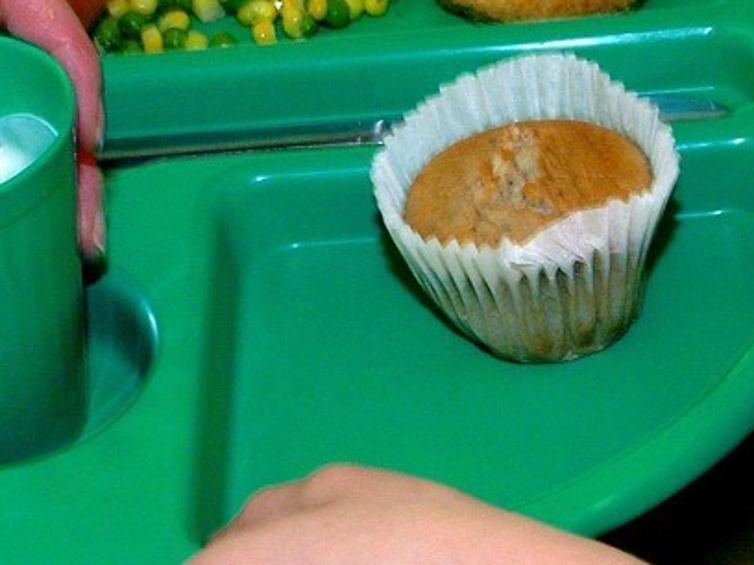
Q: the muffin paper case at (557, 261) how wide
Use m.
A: 0.073 m
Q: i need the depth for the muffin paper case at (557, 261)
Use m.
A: 0.549 m
